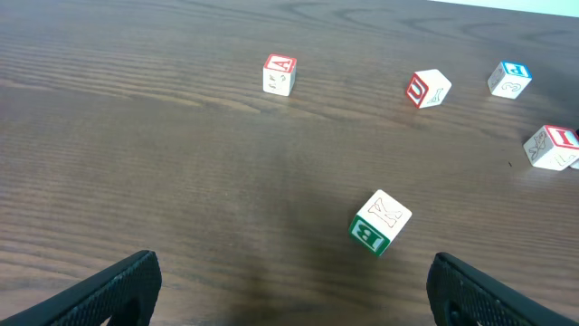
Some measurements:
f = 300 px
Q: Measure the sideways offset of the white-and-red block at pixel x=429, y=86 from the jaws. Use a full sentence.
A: Laterally, the white-and-red block at pixel x=429, y=86 lies away from the gripper tips by 15 centimeters right.
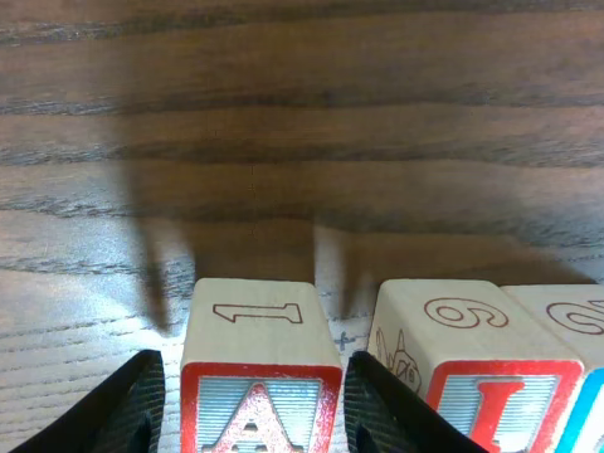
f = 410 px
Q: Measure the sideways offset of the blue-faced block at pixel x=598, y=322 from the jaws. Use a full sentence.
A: Laterally, the blue-faced block at pixel x=598, y=322 lies away from the gripper tips by 8 centimeters right.
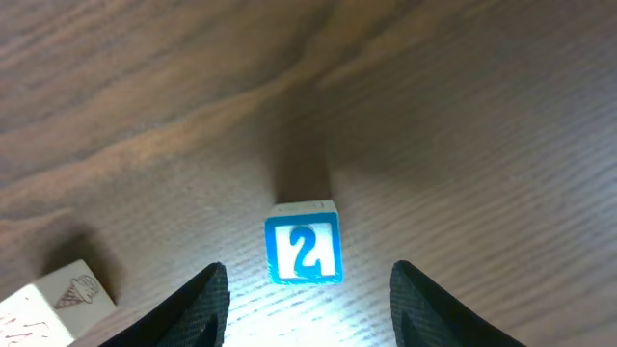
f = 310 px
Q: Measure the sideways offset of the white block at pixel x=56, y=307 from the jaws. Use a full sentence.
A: Laterally, the white block at pixel x=56, y=307 lies away from the gripper tips by 11 centimeters left.
